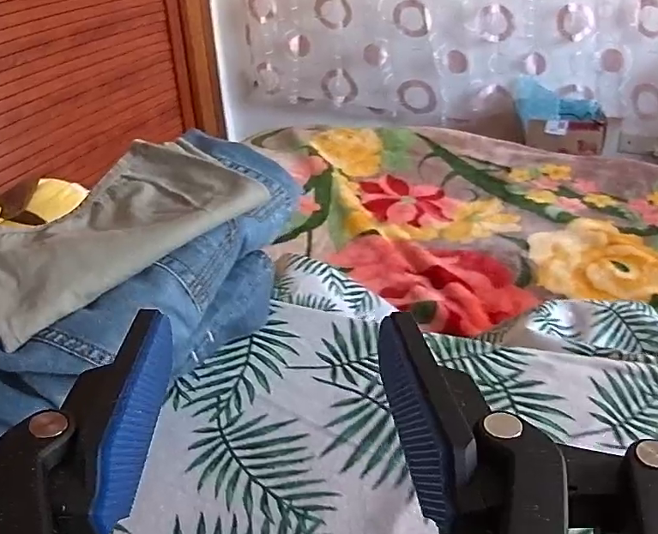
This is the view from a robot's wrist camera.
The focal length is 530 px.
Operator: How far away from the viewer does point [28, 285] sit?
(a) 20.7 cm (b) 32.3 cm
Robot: b
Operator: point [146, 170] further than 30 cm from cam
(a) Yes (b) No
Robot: a
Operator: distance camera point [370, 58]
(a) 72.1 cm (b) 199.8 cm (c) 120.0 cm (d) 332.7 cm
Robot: b
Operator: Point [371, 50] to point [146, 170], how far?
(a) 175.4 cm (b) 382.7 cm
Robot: a
